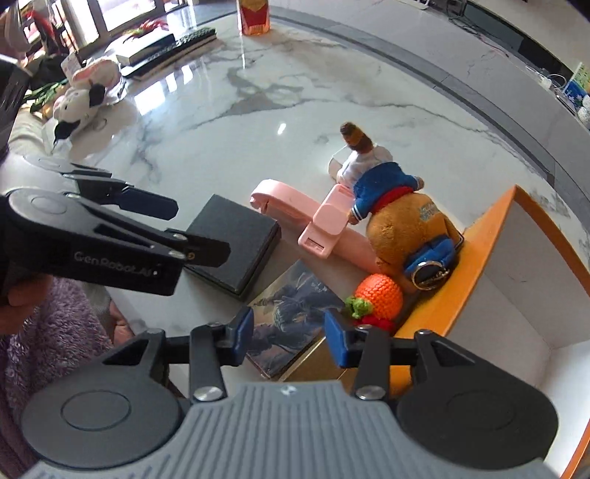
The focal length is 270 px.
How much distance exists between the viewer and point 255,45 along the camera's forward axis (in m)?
0.442

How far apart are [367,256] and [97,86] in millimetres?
497

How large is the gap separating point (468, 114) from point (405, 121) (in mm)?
156

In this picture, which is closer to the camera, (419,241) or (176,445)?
(176,445)

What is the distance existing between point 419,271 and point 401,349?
0.117 m

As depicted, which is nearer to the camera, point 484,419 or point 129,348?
point 484,419

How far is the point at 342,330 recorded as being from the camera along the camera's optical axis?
0.324 ft

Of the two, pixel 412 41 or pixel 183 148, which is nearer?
pixel 183 148

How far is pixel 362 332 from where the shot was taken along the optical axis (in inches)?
3.68

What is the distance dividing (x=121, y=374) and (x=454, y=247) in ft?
0.744

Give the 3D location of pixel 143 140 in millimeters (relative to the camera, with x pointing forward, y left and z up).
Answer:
(330, 204, 151)

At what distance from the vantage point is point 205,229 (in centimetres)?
23.3

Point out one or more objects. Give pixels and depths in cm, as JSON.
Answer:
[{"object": "picture card", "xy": [295, 313], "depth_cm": 21.5}]

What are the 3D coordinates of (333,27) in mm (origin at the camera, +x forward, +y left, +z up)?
(1314, -284, 1392)

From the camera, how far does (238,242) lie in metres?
0.229

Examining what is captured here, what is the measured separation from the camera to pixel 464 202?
28.9 cm

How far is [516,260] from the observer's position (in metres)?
0.199

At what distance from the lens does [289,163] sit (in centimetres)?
30.6
